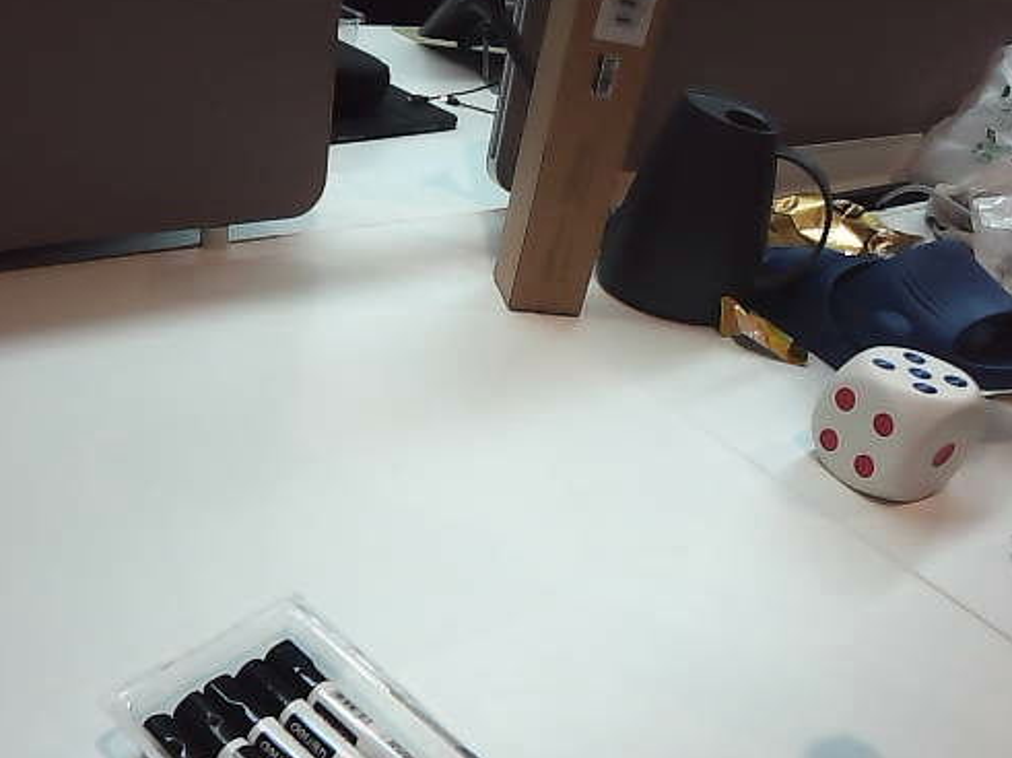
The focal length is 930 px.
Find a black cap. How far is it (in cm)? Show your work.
Pixel: (285, 658)
Opposite edges: (275, 645), (315, 687)
Span in the image = √((315 - 275)² + (687 - 645)²) = 58 px
Actual span ≈ 2.8 cm
Distance from the camera = focal length · actual span / span in the image = 930 · 2.8 / 58 = 44.9 cm
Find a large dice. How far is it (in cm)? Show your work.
Pixel: (899, 412)
Opposite edges: (827, 389), (963, 457)
Span in the image = √((963 - 827)² + (457 - 389)²) = 152 px
Actual span ≈ 10.0 cm
Distance from the camera = focal length · actual span / span in the image = 930 · 10.0 / 152 = 61.2 cm
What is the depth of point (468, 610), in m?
0.502
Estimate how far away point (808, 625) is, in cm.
53.9
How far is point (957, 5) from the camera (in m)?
1.246
